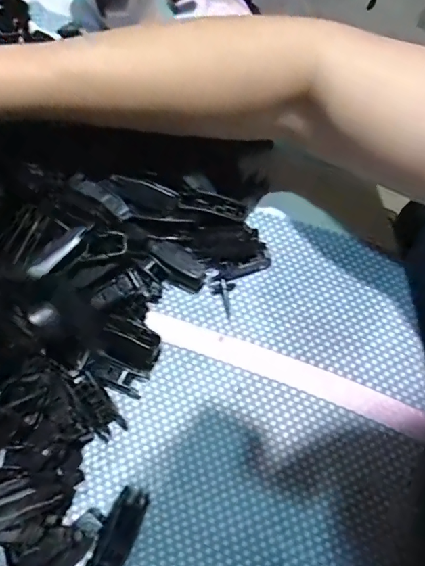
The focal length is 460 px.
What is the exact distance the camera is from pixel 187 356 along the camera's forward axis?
32.4 cm

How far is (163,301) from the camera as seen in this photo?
13.57 inches

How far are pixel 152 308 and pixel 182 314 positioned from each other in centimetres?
2.3

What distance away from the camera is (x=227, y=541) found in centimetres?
27.8

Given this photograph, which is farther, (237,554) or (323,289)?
(323,289)

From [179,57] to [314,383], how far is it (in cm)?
21.7

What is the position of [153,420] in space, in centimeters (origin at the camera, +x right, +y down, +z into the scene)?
(-3.8, 9.2, 31.0)

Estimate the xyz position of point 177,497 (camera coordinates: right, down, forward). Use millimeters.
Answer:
(-21, 134, 291)

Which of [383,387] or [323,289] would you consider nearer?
[383,387]

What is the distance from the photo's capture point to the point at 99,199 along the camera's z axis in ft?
1.045

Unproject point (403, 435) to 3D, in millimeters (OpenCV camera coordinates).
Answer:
(122, 98, 283)

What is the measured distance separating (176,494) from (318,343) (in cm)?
13.3

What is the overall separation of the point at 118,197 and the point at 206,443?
176mm

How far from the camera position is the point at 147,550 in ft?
0.925

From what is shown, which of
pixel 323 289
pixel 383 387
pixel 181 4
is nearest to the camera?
pixel 383 387

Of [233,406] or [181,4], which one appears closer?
[233,406]

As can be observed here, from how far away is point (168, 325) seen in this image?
335mm

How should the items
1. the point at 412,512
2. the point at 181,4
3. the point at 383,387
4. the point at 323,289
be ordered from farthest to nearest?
the point at 181,4, the point at 323,289, the point at 383,387, the point at 412,512

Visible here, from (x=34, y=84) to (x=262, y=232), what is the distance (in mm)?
181

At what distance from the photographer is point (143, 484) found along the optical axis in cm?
29.6

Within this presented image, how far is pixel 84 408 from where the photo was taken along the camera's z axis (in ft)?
0.982

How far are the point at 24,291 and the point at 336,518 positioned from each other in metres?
0.235

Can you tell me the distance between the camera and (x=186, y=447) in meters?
0.300
